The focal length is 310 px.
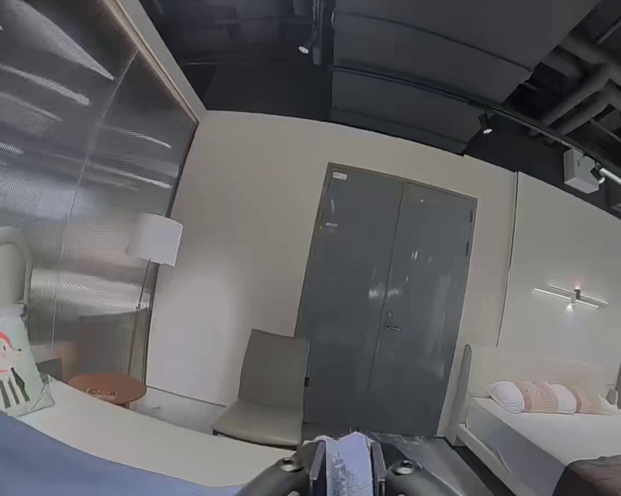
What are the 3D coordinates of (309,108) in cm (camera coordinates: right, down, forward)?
(-4.1, -140.0, 296.3)

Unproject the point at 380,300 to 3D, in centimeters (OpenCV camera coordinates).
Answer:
(59.9, 45.1, 261.2)

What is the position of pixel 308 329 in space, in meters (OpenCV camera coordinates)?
(-0.021, 0.690, 2.583)

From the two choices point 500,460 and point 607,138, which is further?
point 607,138

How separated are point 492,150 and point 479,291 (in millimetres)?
1530

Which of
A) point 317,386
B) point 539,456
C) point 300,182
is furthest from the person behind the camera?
point 300,182

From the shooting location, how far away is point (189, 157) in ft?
9.582

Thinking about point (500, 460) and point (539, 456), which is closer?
point (539, 456)

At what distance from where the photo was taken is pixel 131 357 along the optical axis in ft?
7.323

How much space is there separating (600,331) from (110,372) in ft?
16.126

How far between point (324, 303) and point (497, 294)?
5.416ft

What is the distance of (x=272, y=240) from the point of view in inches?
107.45

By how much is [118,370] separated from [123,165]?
5.165 feet

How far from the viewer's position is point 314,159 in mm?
2860

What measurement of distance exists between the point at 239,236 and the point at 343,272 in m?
0.970

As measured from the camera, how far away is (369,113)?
106.23 inches

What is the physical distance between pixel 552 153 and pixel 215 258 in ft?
12.480

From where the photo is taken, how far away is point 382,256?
2.680 meters

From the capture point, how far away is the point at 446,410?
2396 millimetres

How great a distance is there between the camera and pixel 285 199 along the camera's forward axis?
2.796 m

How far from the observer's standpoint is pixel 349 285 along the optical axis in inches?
104.11

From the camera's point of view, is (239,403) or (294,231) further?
(294,231)

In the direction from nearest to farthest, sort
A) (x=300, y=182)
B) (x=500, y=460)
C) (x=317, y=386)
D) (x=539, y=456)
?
1. (x=539, y=456)
2. (x=500, y=460)
3. (x=317, y=386)
4. (x=300, y=182)
